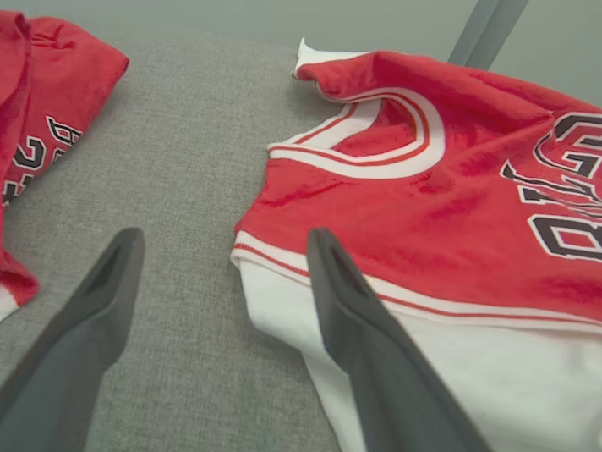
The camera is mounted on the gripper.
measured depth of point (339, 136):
9.9 inches
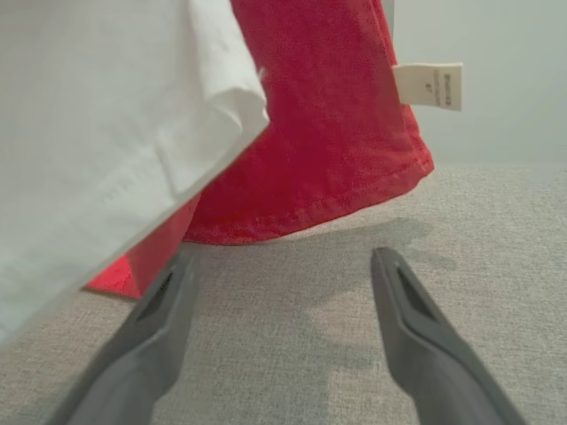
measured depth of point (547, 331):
8.4 inches
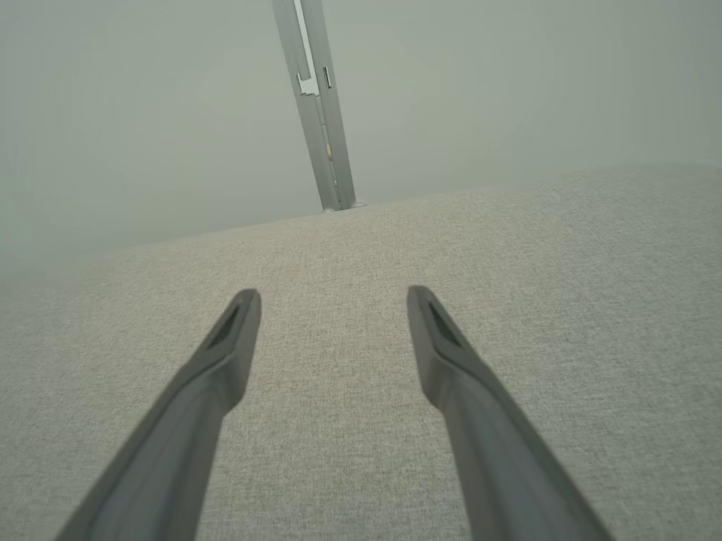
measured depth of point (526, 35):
24.9 inches
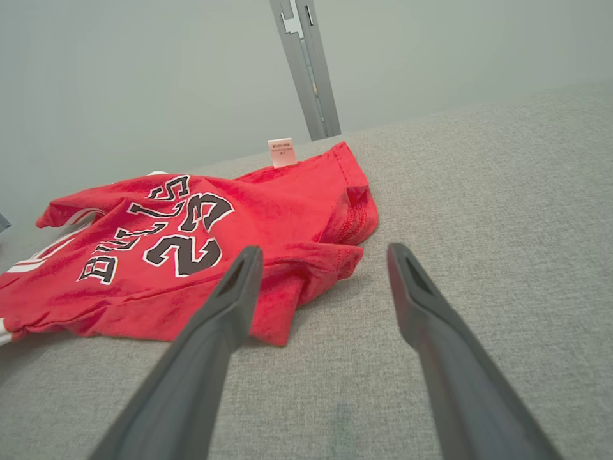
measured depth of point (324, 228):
8.1 inches
